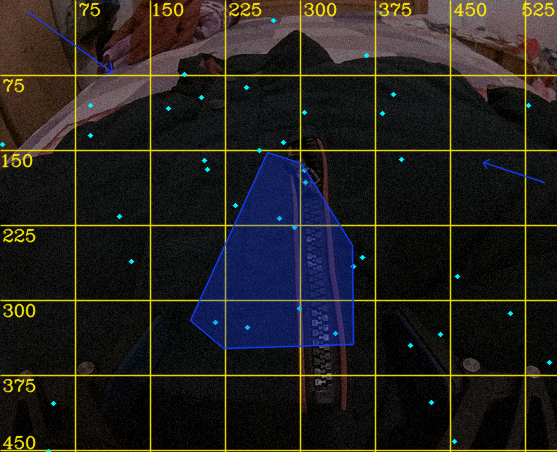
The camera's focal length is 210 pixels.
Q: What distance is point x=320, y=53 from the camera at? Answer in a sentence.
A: The depth at point x=320, y=53 is 20.4 cm.
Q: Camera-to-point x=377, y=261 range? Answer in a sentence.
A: The depth of point x=377, y=261 is 10.4 cm.
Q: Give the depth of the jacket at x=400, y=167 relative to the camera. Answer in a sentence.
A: The photo places the jacket at x=400, y=167 at a depth of 11.5 cm.
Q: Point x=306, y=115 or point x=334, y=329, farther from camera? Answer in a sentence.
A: Out of point x=306, y=115 and point x=334, y=329, the one further from the camera is point x=306, y=115.
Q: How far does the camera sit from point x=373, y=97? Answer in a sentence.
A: The camera sees point x=373, y=97 at a depth of 14.8 cm.
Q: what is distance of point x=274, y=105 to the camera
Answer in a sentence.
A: Point x=274, y=105 has a depth from the camera of 17.6 cm.
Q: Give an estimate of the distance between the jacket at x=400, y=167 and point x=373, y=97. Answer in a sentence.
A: From the jacket at x=400, y=167 to point x=373, y=97 it is 8.0 cm.
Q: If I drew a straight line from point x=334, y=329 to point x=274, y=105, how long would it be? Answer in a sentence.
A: A straight line from point x=334, y=329 to point x=274, y=105 would be 18.1 cm long.
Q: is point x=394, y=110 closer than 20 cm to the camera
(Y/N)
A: Y
